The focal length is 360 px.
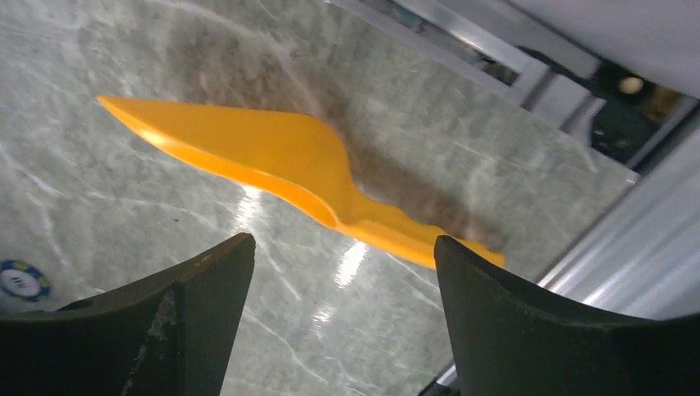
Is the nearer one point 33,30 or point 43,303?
point 33,30

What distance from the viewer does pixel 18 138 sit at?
0.215 meters

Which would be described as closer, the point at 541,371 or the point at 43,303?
the point at 541,371

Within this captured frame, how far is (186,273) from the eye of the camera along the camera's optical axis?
97 millimetres

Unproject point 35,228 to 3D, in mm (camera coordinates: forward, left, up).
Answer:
(248, 225, -23)

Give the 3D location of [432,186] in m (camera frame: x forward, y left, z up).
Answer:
(0.218, -0.046, 0.006)

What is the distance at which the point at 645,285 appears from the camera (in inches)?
9.60

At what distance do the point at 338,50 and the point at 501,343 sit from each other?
0.155 m

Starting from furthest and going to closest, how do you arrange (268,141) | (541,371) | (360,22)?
(360,22) → (268,141) → (541,371)

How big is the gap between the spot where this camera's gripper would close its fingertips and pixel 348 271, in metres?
0.111

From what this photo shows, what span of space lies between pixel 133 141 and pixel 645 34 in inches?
11.54

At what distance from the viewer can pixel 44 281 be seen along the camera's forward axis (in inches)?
10.72

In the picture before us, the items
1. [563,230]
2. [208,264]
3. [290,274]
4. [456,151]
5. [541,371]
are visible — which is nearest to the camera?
[541,371]

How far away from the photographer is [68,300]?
28.3cm

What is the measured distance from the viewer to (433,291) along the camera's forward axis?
26.1 cm

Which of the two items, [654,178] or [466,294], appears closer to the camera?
[466,294]

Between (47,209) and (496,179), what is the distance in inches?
11.61

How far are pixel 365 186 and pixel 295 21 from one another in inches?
3.89

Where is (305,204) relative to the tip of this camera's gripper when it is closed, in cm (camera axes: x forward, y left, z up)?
(1.9, 1.8, 1.5)

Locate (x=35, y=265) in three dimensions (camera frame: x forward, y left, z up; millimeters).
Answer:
(265, 241, -52)

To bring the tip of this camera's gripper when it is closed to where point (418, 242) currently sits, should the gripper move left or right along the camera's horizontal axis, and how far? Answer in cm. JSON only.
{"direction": "right", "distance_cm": 4.0}

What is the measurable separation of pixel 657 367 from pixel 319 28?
0.180 metres

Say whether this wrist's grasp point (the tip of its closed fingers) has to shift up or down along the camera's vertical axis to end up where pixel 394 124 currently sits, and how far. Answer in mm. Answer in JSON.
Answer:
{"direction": "up", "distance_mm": 59}

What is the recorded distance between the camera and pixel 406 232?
0.642 feet

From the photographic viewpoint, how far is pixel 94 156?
0.218 m

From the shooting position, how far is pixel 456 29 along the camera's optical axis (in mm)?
184

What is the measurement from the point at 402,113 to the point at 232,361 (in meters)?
0.258
